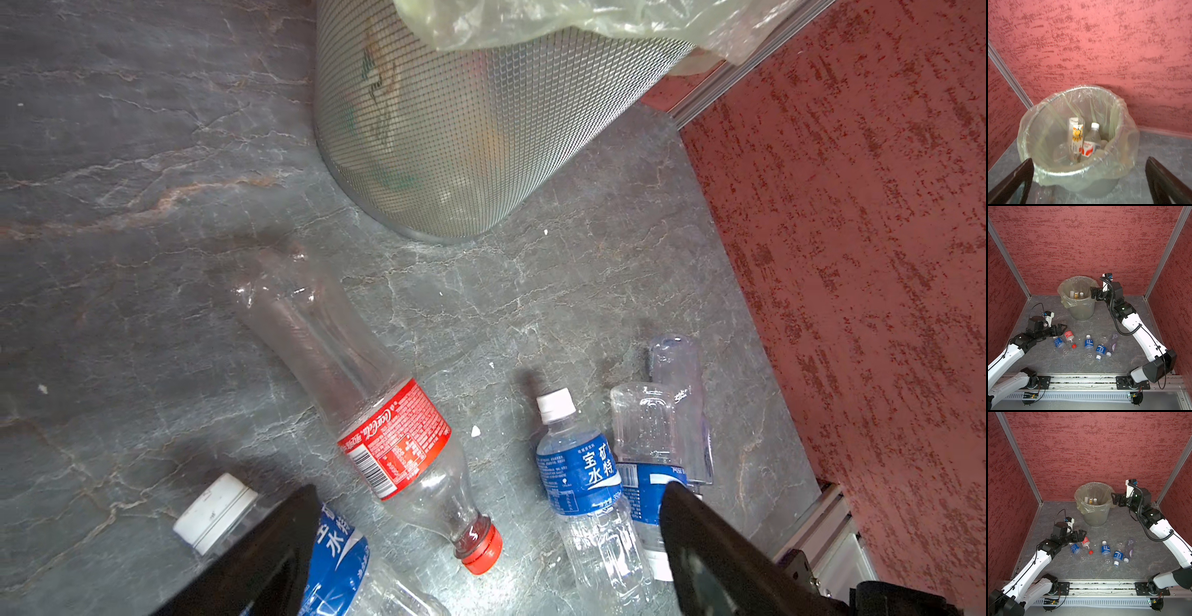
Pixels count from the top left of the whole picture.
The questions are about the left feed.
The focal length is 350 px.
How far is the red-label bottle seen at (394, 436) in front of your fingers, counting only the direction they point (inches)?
Something like 3.8 in.
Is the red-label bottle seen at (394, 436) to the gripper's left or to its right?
Should be left.
